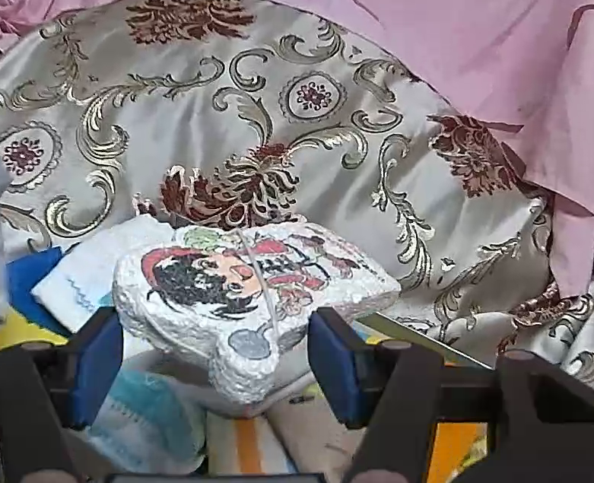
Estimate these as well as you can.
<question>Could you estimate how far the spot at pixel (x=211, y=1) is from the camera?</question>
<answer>65.4cm</answer>
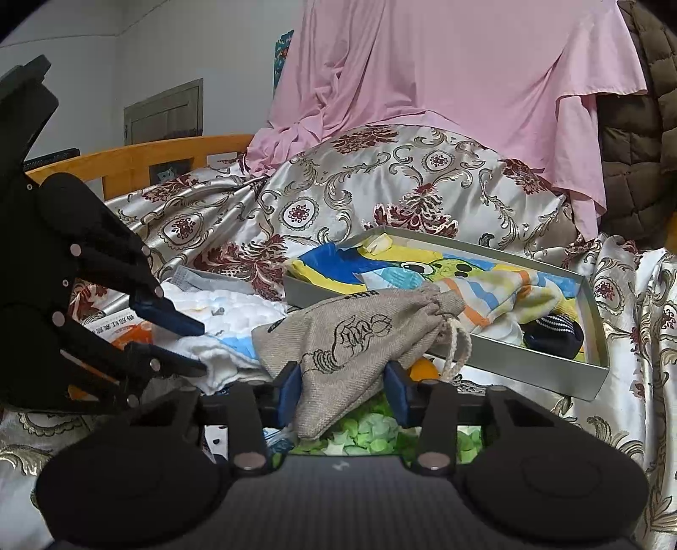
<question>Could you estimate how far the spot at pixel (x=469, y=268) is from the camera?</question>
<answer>44.3cm</answer>
